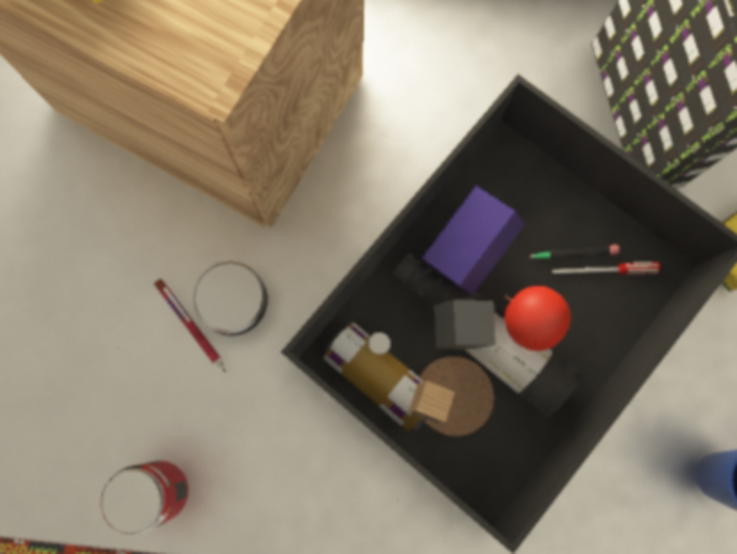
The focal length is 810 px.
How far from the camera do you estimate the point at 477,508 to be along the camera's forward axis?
3.057ft

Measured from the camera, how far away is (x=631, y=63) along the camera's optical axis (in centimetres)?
92.8

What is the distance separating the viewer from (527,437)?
3.104ft

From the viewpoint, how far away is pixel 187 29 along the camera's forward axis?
64.1 cm

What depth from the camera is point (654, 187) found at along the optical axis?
892 mm

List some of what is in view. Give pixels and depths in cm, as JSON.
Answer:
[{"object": "coaster", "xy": [467, 394], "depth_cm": 94.9}, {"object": "cube", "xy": [431, 401], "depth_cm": 86.2}]

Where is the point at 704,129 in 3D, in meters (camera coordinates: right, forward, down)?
(0.323, 0.800, -0.143)

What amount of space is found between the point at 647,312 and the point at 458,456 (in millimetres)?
277

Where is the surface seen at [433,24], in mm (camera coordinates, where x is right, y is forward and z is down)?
(84, 1035, -325)

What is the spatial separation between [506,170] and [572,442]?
0.328 m

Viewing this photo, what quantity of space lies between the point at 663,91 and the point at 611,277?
0.740ft

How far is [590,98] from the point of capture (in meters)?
1.020

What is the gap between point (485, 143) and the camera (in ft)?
3.298

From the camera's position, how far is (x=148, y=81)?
2.075ft
